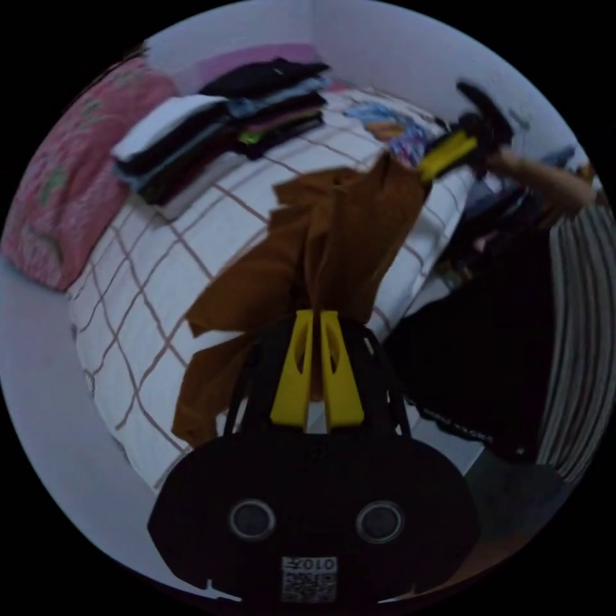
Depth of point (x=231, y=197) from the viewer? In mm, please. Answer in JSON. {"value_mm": 394}
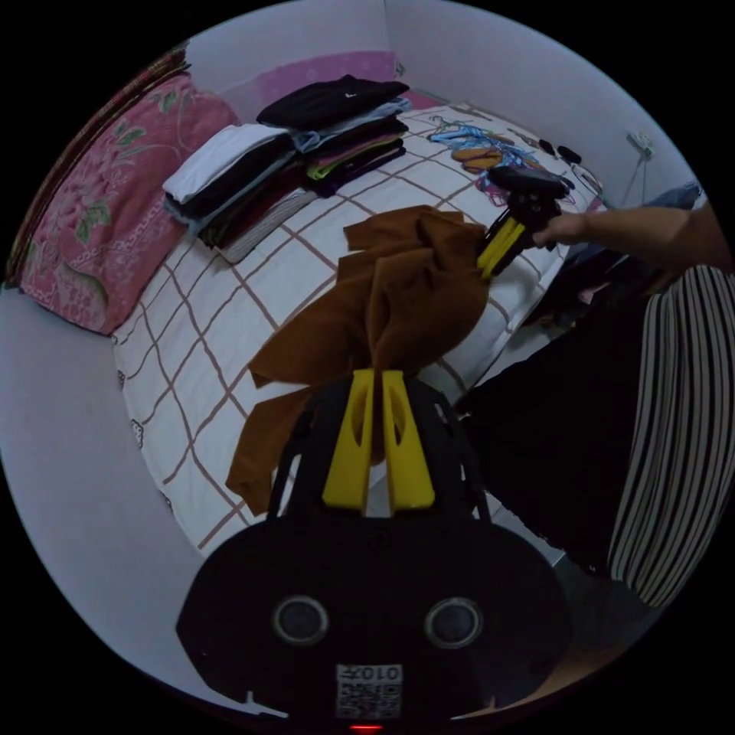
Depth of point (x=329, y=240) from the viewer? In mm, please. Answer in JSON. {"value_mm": 451}
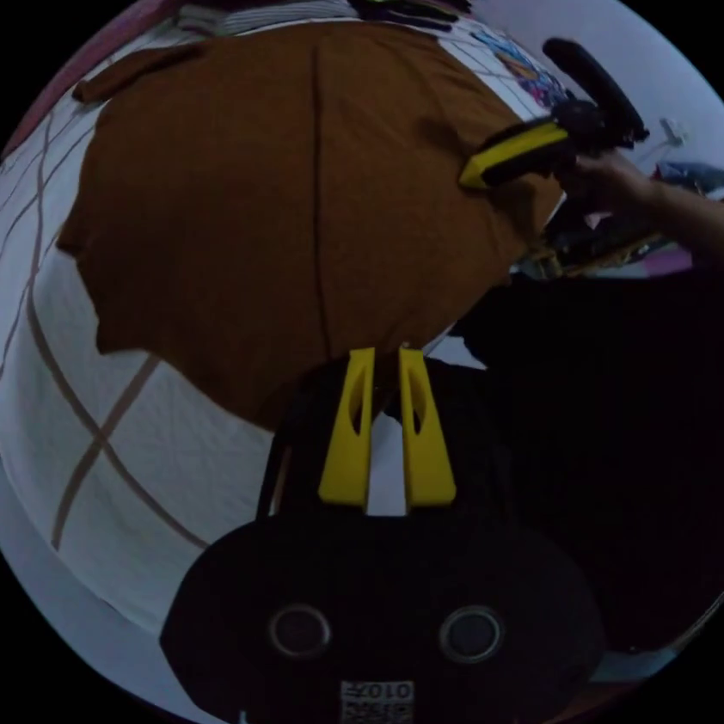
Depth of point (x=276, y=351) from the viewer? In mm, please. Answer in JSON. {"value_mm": 160}
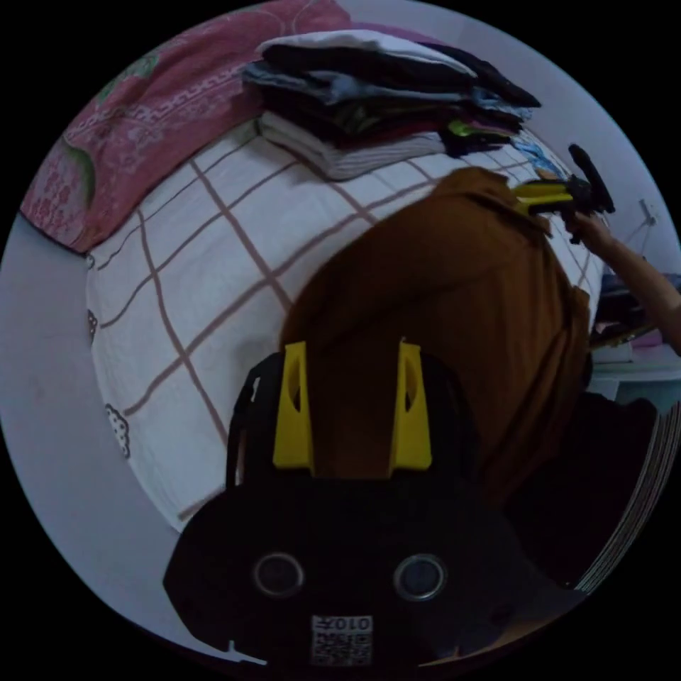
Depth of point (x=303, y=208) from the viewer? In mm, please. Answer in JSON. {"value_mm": 273}
